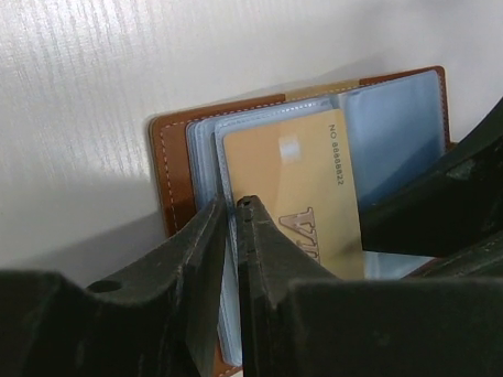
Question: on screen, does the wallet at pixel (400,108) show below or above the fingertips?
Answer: above

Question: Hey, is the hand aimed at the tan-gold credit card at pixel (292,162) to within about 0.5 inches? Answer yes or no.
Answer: no

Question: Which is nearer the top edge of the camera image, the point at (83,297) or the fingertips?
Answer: the fingertips

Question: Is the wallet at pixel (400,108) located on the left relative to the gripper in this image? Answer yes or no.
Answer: no

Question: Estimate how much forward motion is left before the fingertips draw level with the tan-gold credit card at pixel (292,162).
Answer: ~0.8 inches

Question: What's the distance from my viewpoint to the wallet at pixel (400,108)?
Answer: ~7.8 inches

